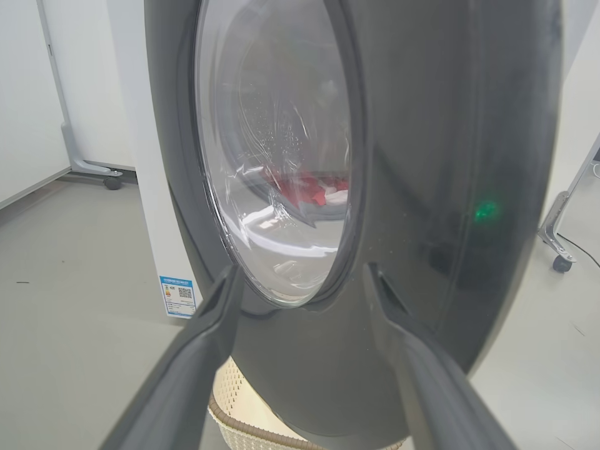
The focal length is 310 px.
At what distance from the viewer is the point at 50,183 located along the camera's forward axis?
1111 millimetres

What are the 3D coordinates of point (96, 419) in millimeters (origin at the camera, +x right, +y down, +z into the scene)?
(-326, 312, 463)

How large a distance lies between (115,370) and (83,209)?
0.664m

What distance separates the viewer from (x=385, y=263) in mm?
119

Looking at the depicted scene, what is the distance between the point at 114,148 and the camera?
1.080m

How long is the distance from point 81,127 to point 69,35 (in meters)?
0.282

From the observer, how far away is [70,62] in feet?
3.059

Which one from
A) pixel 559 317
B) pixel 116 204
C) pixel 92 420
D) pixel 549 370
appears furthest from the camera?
pixel 116 204

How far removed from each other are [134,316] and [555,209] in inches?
51.91

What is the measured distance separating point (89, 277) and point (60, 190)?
1.769ft

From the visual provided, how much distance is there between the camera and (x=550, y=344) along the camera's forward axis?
0.701 m

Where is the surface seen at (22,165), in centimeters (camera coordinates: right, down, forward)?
(-84.6, -18.2, 91.1)

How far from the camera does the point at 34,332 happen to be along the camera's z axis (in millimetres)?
581

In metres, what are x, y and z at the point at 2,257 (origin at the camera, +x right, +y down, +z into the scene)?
(-0.761, 0.081, 0.751)

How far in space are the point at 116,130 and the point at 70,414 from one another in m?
0.891

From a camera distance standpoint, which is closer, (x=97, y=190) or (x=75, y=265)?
(x=75, y=265)

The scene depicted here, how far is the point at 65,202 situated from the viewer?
100.9cm

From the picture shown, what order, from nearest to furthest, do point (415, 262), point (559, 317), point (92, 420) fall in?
point (415, 262)
point (92, 420)
point (559, 317)

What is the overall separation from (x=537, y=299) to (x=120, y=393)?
1045 millimetres

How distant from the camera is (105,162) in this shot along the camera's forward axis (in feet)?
3.656

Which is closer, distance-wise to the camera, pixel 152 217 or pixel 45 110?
pixel 152 217

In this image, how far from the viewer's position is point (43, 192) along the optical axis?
1.051m

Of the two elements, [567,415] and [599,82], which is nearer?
[567,415]
